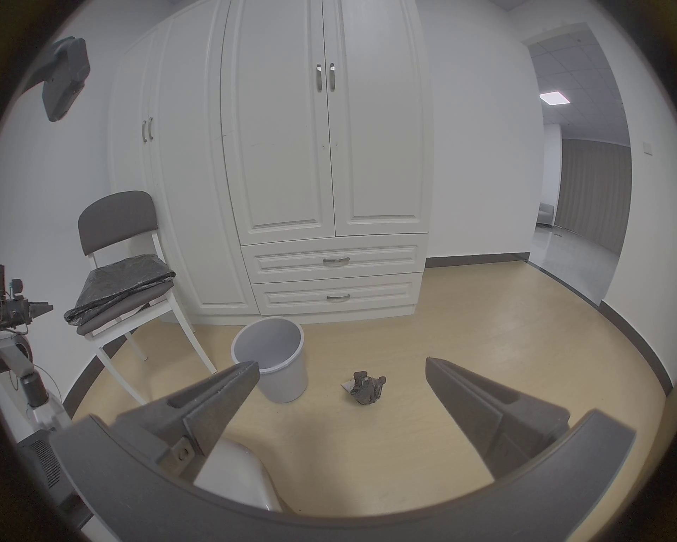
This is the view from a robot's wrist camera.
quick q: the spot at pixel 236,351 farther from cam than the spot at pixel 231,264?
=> no
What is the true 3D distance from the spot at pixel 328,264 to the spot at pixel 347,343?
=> 36.3 centimeters
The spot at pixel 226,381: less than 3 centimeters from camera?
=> no
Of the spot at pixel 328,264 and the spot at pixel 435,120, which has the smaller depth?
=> the spot at pixel 328,264
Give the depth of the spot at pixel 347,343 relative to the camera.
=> 79.2 centimeters
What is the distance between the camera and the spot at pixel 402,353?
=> 71.8 centimeters
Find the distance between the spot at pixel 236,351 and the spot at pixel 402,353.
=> 64.0 centimeters
